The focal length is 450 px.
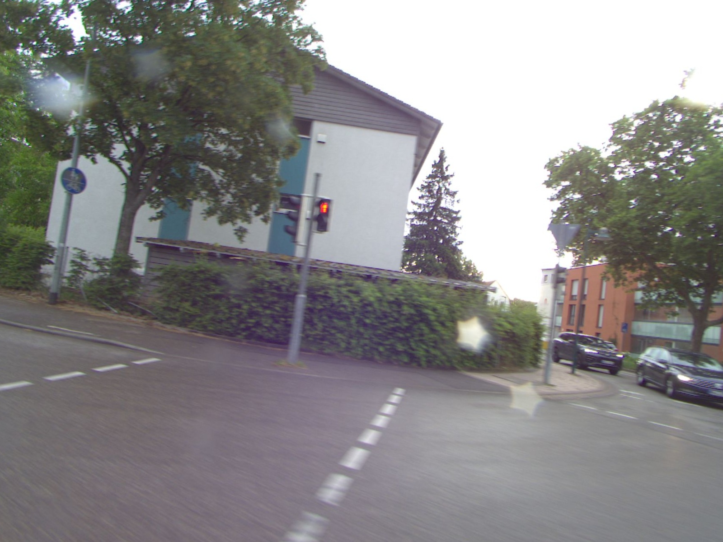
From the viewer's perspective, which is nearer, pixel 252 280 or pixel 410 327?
pixel 252 280

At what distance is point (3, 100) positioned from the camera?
10.5m

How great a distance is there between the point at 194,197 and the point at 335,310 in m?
3.94

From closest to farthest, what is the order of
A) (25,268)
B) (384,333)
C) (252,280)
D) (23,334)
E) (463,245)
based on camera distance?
(23,334), (252,280), (384,333), (25,268), (463,245)

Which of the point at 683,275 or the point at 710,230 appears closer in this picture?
the point at 710,230

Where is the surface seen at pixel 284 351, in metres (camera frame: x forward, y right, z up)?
(9.49, -1.62, -1.65)

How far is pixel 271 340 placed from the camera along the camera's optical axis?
9.86m

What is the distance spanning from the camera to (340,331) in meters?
10.1

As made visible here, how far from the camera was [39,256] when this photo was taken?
11264 mm

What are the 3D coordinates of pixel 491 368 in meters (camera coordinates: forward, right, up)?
(12.23, 3.63, -2.60)

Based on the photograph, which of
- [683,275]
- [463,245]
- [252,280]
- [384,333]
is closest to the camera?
[252,280]

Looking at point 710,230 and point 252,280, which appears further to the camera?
point 710,230

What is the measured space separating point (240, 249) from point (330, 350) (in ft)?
17.7

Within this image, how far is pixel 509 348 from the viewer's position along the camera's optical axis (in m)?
13.2

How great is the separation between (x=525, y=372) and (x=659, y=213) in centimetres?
1356

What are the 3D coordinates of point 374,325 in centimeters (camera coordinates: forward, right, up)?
(1042, 31, -124)

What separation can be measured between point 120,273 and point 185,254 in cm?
206

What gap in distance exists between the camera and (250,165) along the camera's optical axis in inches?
498

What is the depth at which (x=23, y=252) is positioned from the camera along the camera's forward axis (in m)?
11.5

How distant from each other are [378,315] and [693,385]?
30.9 feet

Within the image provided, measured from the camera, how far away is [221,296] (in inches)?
397

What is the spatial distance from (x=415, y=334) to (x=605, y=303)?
41.6 m

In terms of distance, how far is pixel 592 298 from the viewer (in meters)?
47.6
